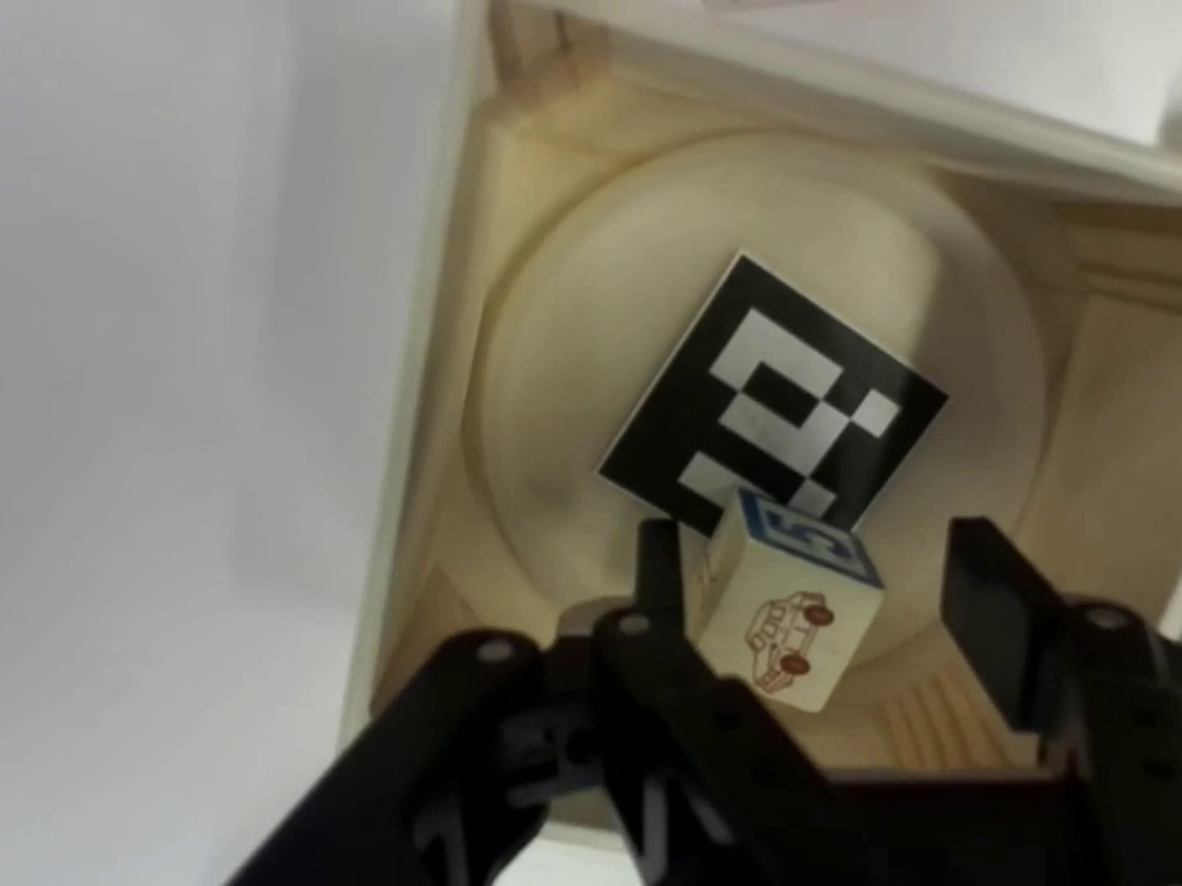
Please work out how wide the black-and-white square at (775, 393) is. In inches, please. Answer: It's about 2.1 inches across.
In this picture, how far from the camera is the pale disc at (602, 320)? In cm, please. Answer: Roughly 17.7 centimetres.
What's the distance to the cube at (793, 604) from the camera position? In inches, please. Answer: I'd estimate 6.5 inches.
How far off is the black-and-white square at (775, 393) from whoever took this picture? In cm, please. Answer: Somewhere near 18.2 centimetres.
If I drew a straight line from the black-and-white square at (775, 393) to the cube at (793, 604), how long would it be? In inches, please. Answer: I get 1.7 inches.
